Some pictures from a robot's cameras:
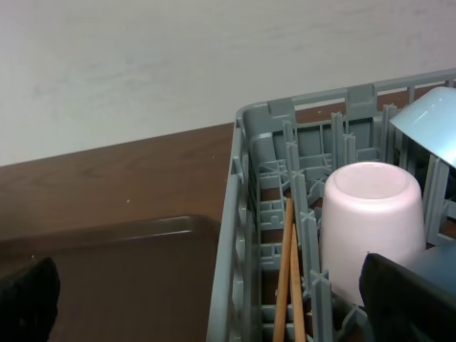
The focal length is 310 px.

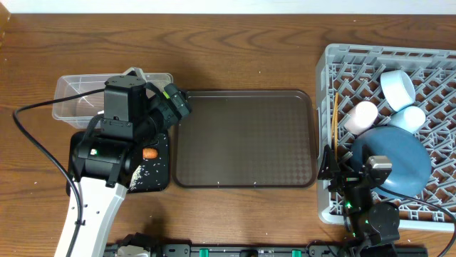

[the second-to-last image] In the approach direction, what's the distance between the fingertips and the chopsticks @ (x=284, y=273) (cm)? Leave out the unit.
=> 12.9
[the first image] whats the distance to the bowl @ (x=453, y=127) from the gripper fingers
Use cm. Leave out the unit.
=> 23.9
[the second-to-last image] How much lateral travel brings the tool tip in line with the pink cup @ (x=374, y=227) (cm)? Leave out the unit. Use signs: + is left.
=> -10.5
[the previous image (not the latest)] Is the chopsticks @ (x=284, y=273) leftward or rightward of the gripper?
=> right
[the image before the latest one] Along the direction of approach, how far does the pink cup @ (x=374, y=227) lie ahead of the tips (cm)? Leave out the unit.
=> 8.7
